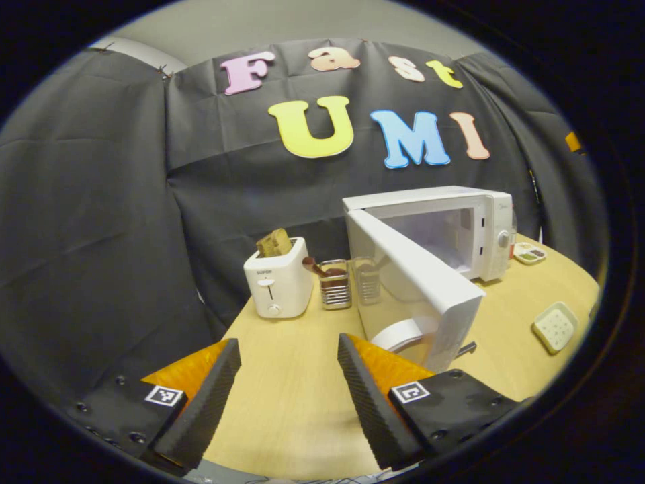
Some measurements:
> Is the white toaster at (278, 282) nearer the camera than the spot at (218, 113) is? Yes or no?
yes
> Please compare the door at (420, 288) and the spot at (278, 297) and say which is nearer to the camera.
The closer one is the door at (420, 288).
> So how far away from us is the spot at (291, 387) in this picture, in inches? A rough figure will do.
The depth is 12 inches.
> Looking at this photo, what's the depth of the spot at (124, 228), in inches? A rough figure will do.
It's roughly 19 inches from the lens.
> Report the depth value at the spot at (457, 232). Report lengths in inches. A rough figure will do.
Approximately 21 inches.
> Determine whether the spot at (276, 164) or the spot at (237, 336) is closer to the camera.
The nearer one is the spot at (237, 336).
